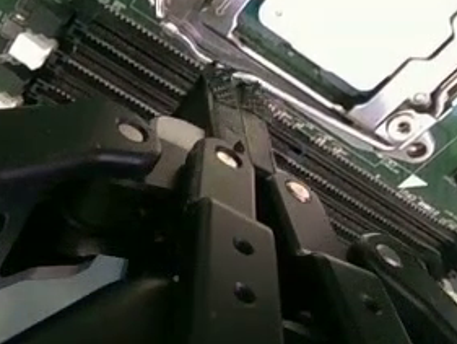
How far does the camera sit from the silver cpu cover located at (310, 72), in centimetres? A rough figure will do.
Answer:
I'd say 17 centimetres.
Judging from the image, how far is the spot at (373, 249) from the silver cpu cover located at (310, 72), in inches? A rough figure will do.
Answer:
They're about 3 inches apart.
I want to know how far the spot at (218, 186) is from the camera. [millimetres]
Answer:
It's about 110 millimetres away.
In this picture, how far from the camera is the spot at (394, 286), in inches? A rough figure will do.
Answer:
Roughly 4 inches.
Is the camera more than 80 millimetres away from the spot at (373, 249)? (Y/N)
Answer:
Y.
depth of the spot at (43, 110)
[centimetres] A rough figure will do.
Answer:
The spot at (43, 110) sits about 10 centimetres away.
